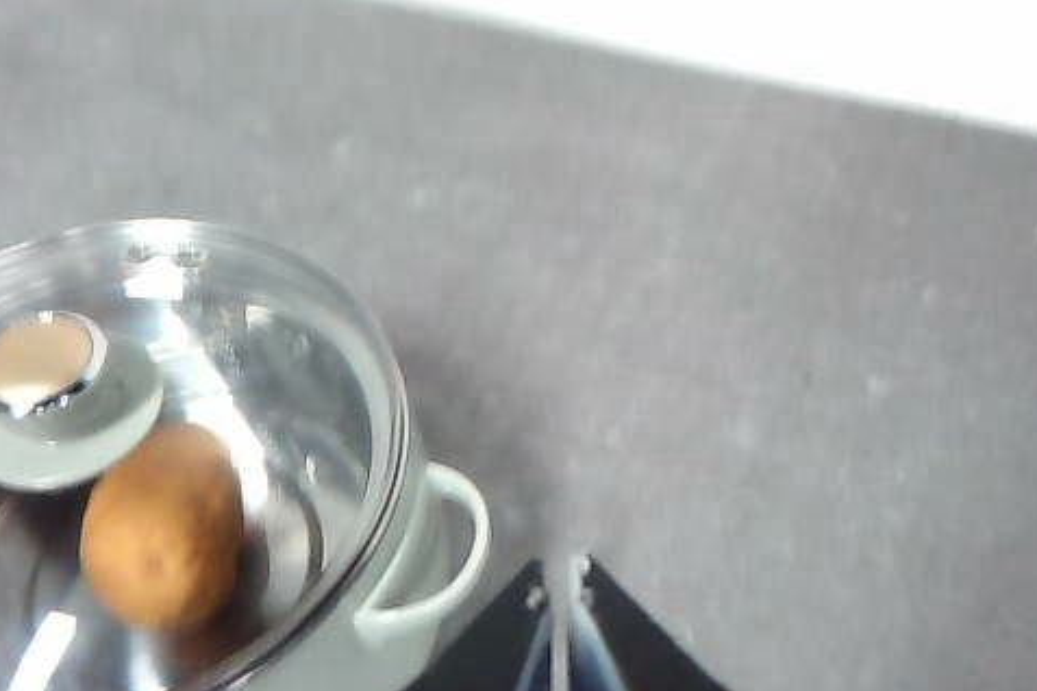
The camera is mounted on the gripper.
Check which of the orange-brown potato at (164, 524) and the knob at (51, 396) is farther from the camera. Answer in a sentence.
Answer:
Of the orange-brown potato at (164, 524) and the knob at (51, 396), the one farther from the camera is the orange-brown potato.
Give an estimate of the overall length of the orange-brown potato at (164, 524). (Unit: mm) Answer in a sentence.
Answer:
The real-world length of the orange-brown potato at (164, 524) comes to approximately 89 millimetres.
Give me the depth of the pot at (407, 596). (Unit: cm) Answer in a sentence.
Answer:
Measured from the camera, the pot at (407, 596) is 37.6 centimetres away.
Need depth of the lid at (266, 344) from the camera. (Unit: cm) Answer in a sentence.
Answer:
From the lens, the lid at (266, 344) is about 45.7 centimetres away.
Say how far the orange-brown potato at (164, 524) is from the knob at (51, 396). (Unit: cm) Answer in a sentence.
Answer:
The distance from the orange-brown potato at (164, 524) to the knob at (51, 396) is 8.9 centimetres.
